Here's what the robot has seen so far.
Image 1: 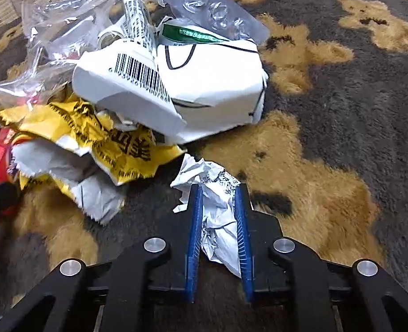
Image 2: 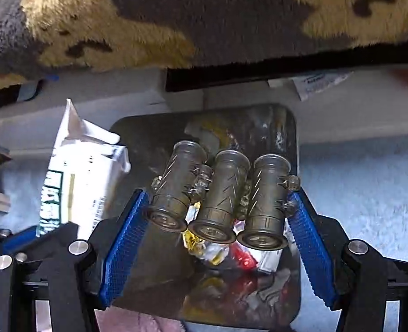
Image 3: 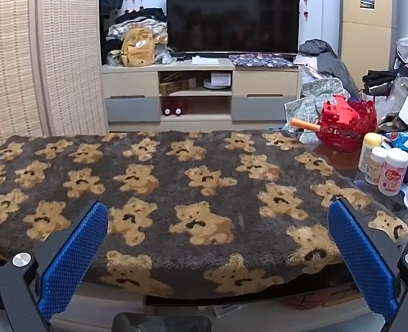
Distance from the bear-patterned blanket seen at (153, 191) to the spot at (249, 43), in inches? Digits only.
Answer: 70.1
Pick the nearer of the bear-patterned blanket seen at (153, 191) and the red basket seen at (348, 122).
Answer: bear-patterned blanket
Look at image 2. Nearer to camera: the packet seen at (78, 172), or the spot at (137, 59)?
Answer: packet seen at (78, 172)
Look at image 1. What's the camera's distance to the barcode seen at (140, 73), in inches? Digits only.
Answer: 4.6
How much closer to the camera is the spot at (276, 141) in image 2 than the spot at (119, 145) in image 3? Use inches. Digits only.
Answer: 22.6
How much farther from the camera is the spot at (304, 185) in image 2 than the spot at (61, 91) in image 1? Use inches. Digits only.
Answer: 11.8
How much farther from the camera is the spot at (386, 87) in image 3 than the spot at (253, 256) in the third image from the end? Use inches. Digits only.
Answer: 57.2
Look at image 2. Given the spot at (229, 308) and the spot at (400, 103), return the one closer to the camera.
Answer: spot at (229, 308)
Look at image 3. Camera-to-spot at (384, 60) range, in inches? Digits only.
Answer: 64.3
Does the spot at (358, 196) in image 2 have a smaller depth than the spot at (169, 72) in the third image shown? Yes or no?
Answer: Yes
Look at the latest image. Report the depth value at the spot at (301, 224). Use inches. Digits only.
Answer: 19.0
